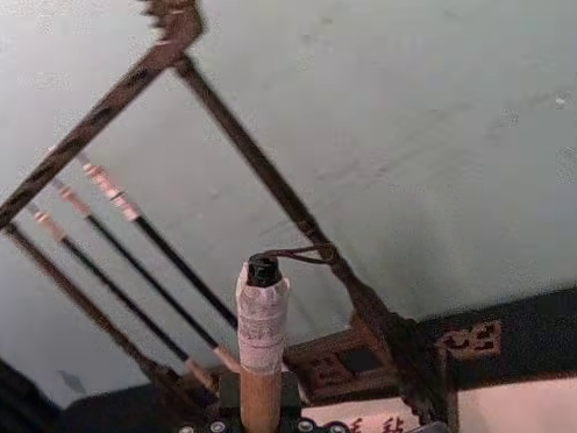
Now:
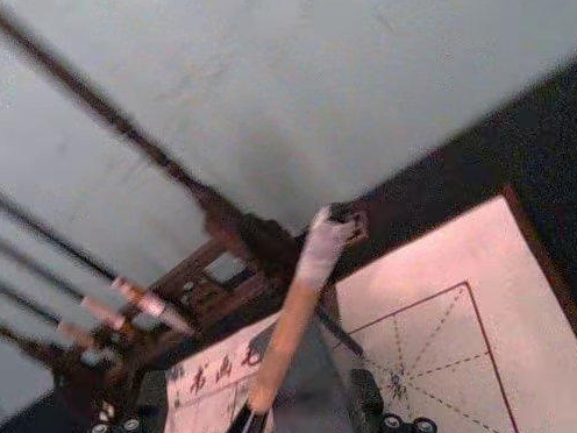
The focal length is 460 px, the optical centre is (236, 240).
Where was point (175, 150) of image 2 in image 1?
[321, 221]
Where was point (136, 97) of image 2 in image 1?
[301, 169]
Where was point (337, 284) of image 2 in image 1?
[458, 395]
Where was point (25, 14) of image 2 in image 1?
[223, 83]
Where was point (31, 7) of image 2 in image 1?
[231, 79]
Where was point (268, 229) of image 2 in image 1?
[406, 330]
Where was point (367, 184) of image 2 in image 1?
[504, 294]
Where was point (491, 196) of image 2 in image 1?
out of view
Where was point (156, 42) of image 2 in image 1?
[336, 129]
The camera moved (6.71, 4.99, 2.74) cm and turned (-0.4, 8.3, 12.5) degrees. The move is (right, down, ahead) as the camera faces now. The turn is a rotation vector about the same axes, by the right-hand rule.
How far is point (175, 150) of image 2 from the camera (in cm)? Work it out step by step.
Match in image 1: (321, 221)
Lens distortion: small
Corrected for the turn = (321, 221) rotated by (0.4, -8.3, -12.5) degrees = (248, 208)
Parallax in x = 248 - 175 = 73 px
Pixels from centre = 248 - 236 = 12 px
Depth = (focal length × move right - pixels from centre × move ahead) / parallax = (460 × 6.71 - 12 × 2.74) / 73 = (3086.6 - 32.88) / 73 = 3053.72 / 73 = 41.8 cm
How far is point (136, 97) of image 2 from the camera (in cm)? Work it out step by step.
Match in image 1: (301, 169)
Lens distortion: small
Corrected for the turn = (301, 169) rotated by (0.4, -8.3, -12.5) degrees = (217, 161)
Parallax in x = 217 - 136 = 81 px
Pixels from centre = 217 - 236 = -19 px
Depth = (focal length × move right - pixels from centre × move ahead) / parallax = (460 × 6.71 - (-19) × 2.74) / 81 = (3086.6 - (-52.06)) / 81 = 3138.66 / 81 = 38.7 cm
